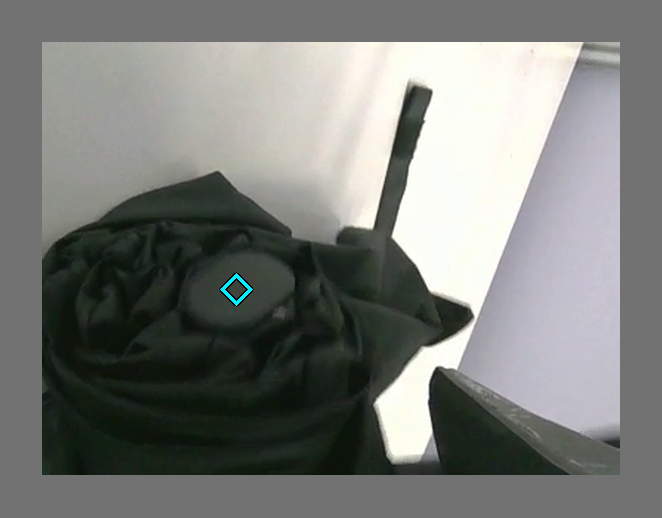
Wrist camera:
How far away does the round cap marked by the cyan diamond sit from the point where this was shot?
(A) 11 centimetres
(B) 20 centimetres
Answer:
(A)
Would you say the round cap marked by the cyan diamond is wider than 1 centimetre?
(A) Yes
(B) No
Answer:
(A)
